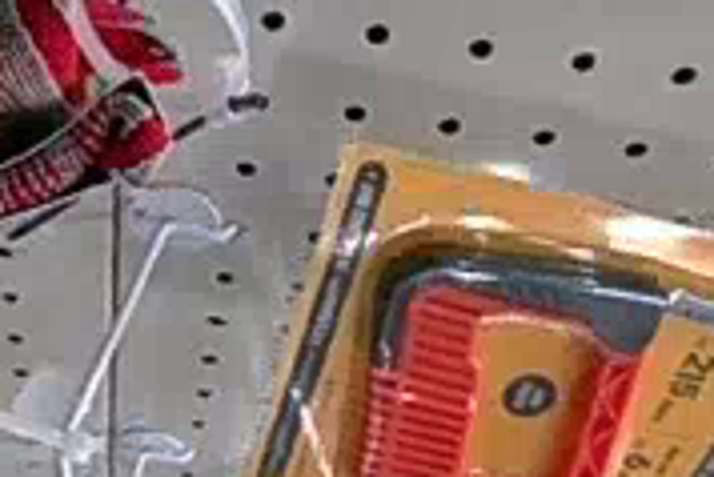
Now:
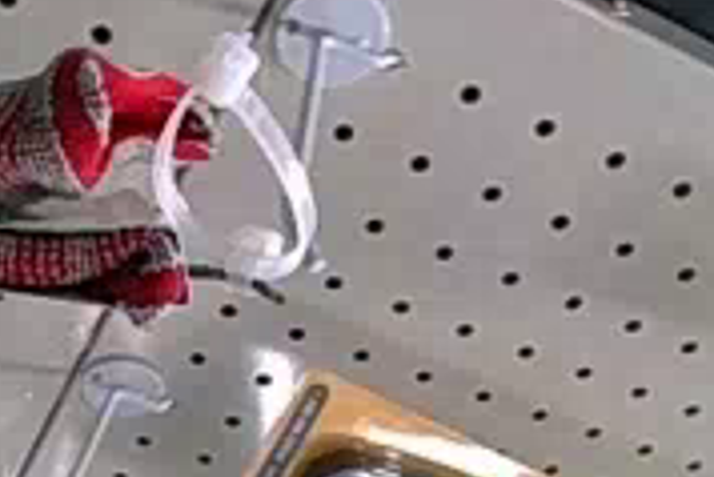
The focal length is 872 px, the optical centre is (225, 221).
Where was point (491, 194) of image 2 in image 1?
out of view
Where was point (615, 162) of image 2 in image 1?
out of view
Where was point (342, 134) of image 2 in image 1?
out of view
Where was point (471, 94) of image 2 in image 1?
out of view
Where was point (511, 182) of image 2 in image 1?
out of view
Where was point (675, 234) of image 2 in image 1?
out of view
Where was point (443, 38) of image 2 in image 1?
out of view
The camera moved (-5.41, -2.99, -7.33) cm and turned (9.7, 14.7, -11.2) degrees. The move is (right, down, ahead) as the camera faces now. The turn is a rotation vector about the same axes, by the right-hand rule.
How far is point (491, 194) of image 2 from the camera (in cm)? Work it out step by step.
In image 1: out of view, so can't triangulate
Depth by eye ≈ 29.4 cm
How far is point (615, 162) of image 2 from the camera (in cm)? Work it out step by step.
In image 1: out of view, so can't triangulate
Depth by eye ≈ 28.7 cm
